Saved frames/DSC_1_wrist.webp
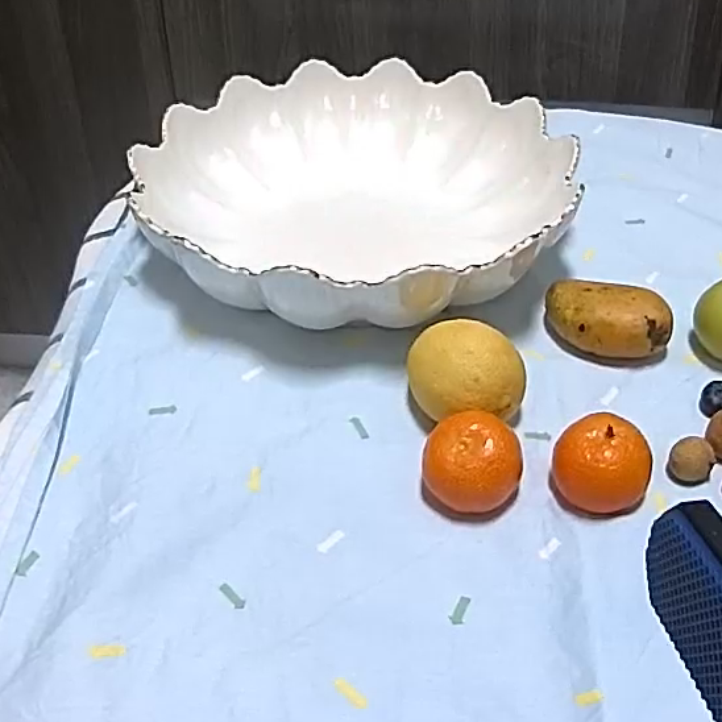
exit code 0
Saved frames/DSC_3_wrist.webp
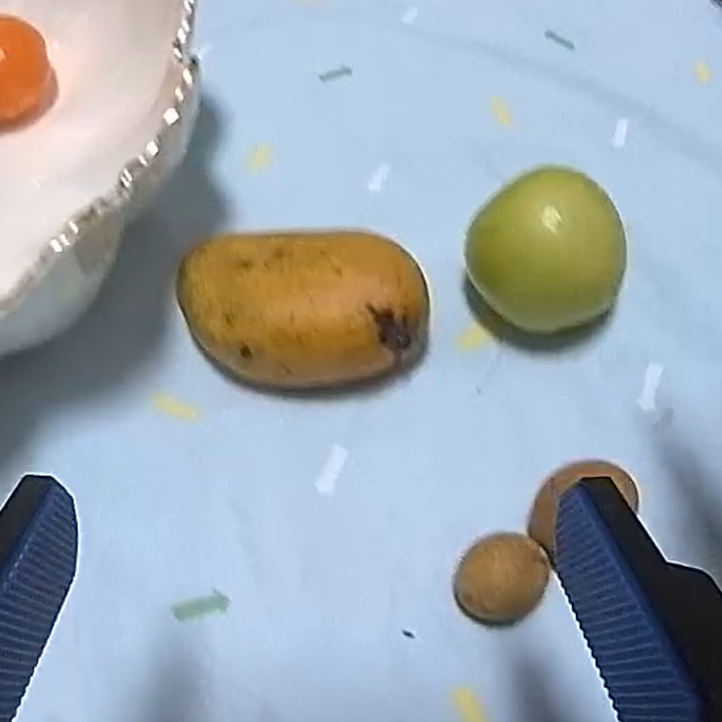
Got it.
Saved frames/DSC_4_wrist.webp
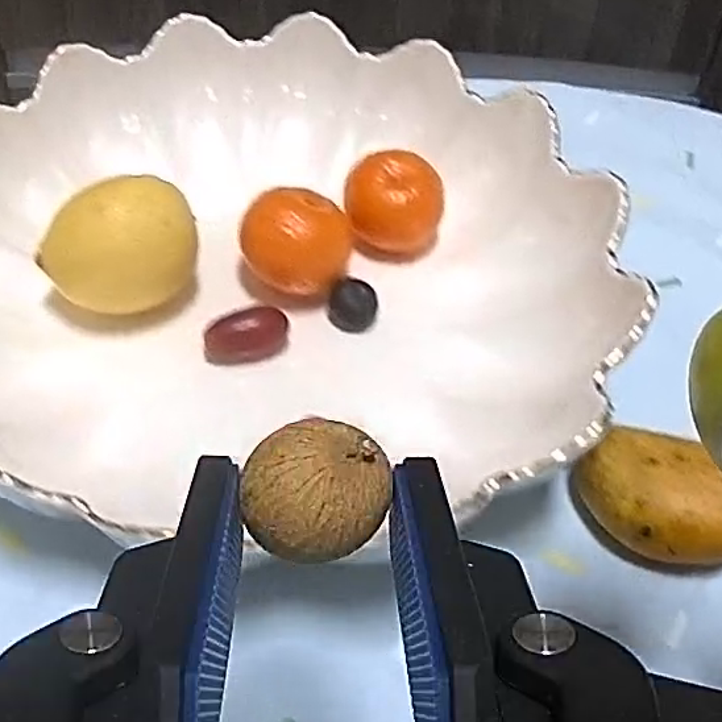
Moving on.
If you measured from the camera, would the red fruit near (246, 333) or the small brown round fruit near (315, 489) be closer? The small brown round fruit
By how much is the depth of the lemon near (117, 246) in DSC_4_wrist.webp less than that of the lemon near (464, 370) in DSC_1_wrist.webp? 3.0 in
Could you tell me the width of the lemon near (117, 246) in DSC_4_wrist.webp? Approximately 2.4 in
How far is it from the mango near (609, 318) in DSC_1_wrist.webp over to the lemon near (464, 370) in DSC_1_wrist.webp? Approximately 4.0 in
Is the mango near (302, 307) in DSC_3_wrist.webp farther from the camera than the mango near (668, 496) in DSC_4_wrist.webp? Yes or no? No
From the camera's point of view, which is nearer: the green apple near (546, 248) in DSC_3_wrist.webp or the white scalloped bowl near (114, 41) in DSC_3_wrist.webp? The green apple
